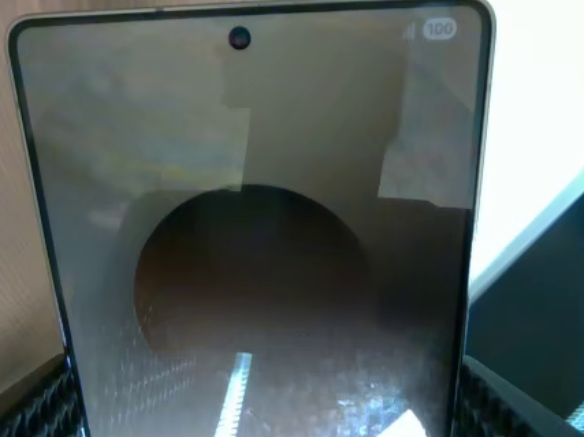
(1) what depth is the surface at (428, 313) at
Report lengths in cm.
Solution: 8.4
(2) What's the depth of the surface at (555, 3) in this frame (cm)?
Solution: 40.0
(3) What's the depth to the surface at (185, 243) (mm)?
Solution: 81
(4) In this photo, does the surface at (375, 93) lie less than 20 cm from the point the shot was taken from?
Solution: Yes
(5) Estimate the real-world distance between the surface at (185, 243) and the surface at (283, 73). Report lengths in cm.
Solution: 3.5
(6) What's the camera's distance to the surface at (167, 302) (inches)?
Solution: 3.3
